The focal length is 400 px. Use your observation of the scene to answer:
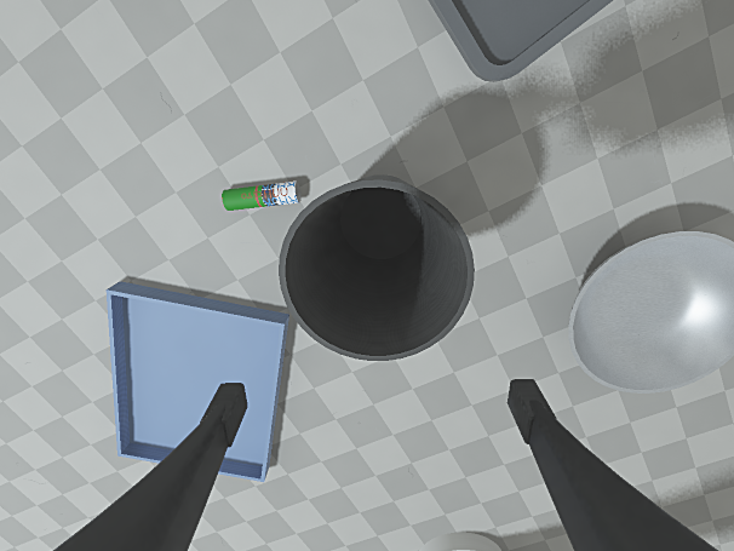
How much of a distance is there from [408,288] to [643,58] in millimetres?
193

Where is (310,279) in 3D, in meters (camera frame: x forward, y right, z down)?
(0.211, -0.030, 0.002)

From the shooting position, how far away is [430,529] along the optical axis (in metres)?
0.394

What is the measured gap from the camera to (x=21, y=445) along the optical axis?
0.379 metres

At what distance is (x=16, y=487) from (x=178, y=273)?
316mm

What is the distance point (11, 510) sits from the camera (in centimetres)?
41.6

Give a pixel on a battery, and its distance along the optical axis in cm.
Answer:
(262, 195), 26.0 cm

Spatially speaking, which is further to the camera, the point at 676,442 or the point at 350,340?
the point at 676,442

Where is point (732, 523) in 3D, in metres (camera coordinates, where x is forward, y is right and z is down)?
(0.369, 0.344, 0.233)

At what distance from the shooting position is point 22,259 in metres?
0.304

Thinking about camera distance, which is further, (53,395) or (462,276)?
(53,395)

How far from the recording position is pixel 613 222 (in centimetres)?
26.8

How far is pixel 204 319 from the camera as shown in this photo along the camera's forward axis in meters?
0.312

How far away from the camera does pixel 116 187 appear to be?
10.96 inches

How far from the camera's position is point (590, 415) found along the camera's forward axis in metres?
0.330

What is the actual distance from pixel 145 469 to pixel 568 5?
49.4 cm

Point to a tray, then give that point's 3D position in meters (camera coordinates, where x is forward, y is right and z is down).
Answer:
(189, 369), at (0.331, -0.147, 0.078)

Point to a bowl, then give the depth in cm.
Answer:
(665, 311), 28.6 cm

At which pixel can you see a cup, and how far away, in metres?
(376, 269), 0.270 metres

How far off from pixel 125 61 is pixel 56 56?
1.71 inches

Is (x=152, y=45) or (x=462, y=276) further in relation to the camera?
(x=152, y=45)
